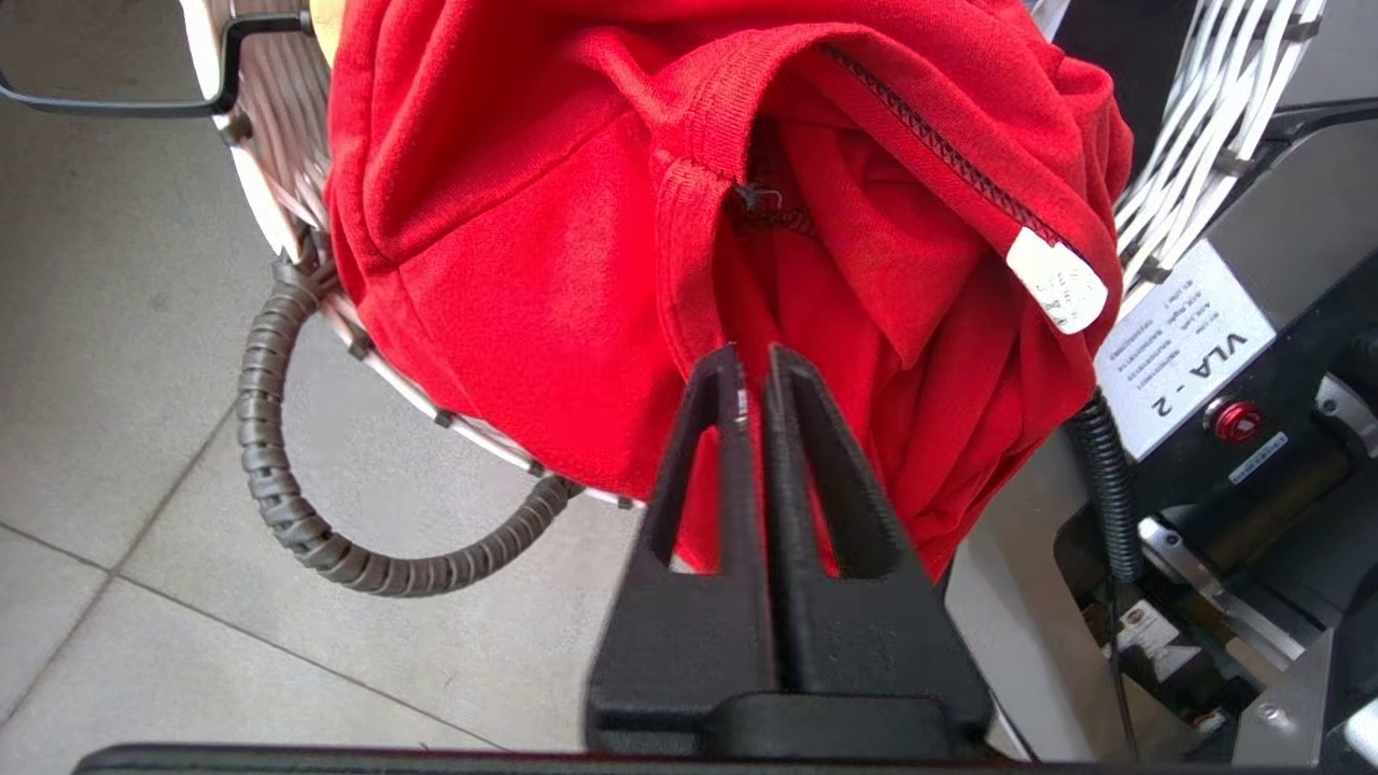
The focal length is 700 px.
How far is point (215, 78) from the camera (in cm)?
19.5
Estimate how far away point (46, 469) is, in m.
0.558
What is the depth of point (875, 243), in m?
0.159
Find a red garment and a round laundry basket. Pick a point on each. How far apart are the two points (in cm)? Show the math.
Red garment: pixel (566, 249), depth ≈ 16.5 cm
Round laundry basket: pixel (1251, 33), depth ≈ 23.5 cm
Difference across the image ≈ 23.8 cm
Depth difference = 23.5 − 16.5 = 7.0 cm
Straight-line distance = √(difference across the image² + depth difference²) = √(23.8² + 7.0²) = 24.8 cm
